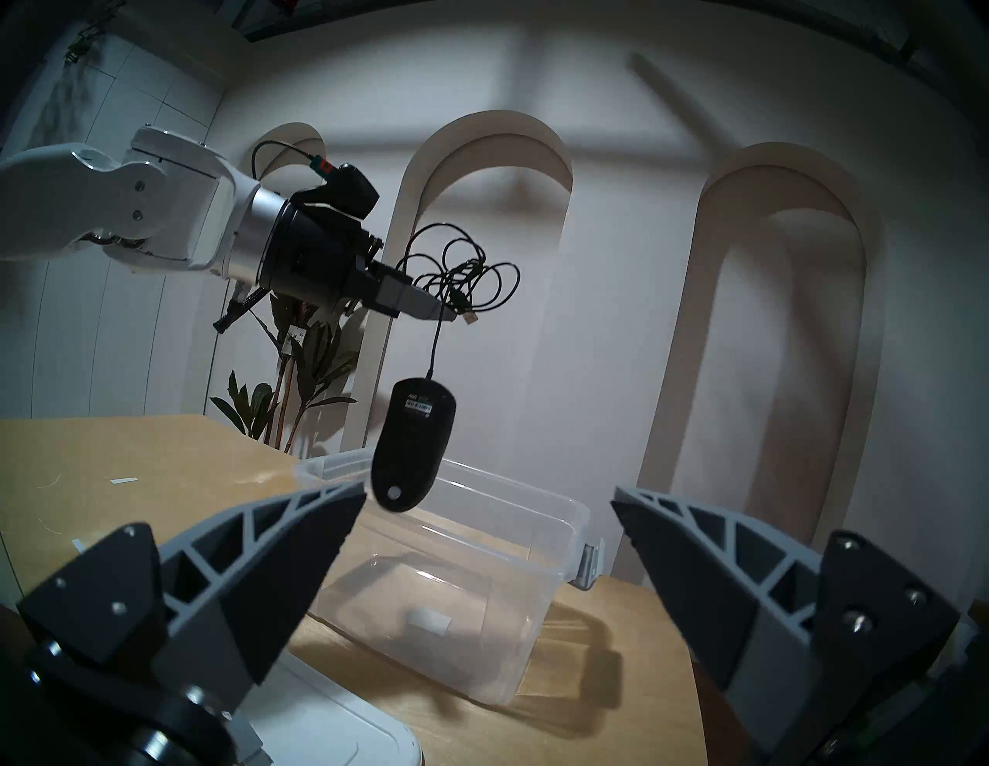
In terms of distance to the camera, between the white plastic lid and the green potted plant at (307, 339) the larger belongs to the green potted plant.
